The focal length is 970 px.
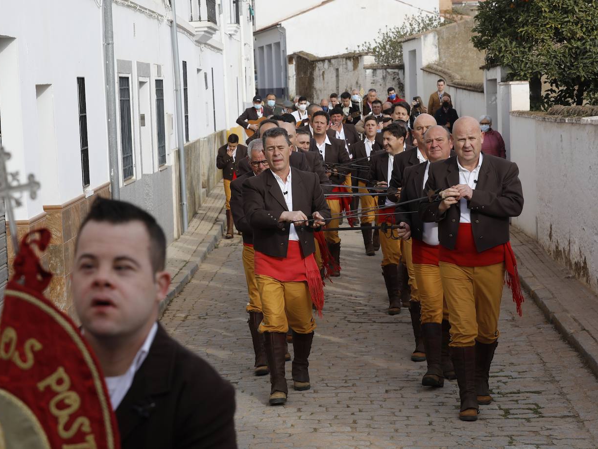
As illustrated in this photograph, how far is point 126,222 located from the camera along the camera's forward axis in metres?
2.32

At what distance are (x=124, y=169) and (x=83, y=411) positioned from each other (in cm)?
1157

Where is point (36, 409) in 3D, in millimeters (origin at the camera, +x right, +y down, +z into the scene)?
(-577, 407, 2133)

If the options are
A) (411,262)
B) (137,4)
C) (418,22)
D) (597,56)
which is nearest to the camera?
(411,262)

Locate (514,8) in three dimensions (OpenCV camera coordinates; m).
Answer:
(4.17, -4.16, 18.63)

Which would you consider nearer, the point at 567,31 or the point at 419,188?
the point at 419,188

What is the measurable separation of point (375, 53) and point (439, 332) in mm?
38926

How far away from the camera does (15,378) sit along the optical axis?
2143 mm

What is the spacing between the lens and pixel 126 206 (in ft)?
7.78

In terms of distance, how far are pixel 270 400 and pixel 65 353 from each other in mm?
5395

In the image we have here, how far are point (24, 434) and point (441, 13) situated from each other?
53211mm

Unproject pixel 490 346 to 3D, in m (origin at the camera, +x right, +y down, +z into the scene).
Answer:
(1.42, 0.90, 7.12)

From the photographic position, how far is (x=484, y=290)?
6.85 meters

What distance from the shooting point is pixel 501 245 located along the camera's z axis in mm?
6904

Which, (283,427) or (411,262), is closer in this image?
(283,427)

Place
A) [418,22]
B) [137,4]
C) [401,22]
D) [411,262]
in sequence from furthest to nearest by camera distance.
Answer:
[401,22] → [418,22] → [137,4] → [411,262]

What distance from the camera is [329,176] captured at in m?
13.6

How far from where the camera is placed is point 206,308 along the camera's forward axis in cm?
1156

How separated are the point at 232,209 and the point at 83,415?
20.4 feet

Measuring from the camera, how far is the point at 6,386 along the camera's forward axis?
7.05 ft

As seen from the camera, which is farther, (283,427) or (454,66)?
(454,66)

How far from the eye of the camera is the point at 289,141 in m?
8.10

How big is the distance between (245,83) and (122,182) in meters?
28.7
